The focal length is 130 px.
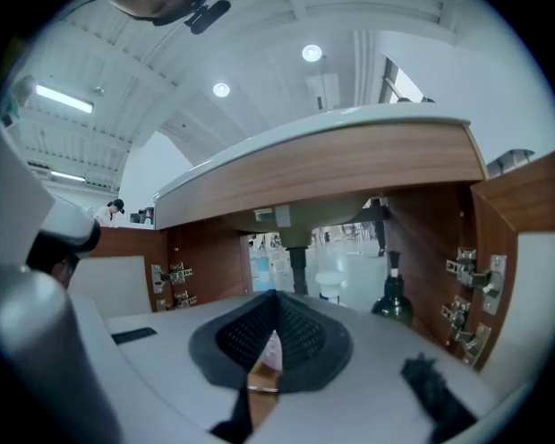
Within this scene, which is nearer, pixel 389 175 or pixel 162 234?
pixel 389 175

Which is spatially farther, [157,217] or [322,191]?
[157,217]

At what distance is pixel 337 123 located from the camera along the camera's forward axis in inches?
4.57

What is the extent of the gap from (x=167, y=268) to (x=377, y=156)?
396 millimetres

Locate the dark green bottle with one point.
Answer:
(393, 304)

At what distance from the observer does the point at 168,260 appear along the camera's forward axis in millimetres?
257

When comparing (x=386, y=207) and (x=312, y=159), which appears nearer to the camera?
(x=312, y=159)

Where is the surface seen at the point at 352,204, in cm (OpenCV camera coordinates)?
(12.0, -2.8, 19.9)

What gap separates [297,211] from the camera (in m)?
0.220

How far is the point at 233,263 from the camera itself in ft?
1.558

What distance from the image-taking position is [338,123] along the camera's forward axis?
116 mm

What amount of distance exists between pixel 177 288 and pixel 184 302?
0.122ft

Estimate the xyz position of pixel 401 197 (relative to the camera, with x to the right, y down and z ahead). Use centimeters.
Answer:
(32.4, -6.6, 27.6)

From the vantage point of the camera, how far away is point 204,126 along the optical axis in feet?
16.756

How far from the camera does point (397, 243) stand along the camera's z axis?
31.2cm

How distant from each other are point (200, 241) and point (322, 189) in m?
0.366

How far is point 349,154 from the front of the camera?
11.3 cm

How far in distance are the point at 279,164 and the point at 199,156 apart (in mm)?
9120

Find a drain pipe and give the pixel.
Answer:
(298, 268)
